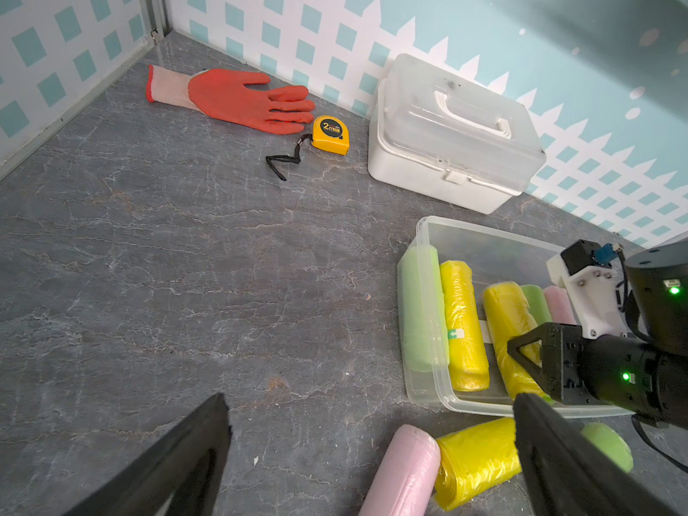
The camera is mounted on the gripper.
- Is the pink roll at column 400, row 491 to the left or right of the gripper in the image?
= right
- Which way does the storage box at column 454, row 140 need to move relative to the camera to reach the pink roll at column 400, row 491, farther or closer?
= closer
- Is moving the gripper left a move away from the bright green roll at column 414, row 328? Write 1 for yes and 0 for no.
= 1
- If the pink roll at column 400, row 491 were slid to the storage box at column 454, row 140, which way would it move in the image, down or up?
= up
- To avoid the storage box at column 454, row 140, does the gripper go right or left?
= left
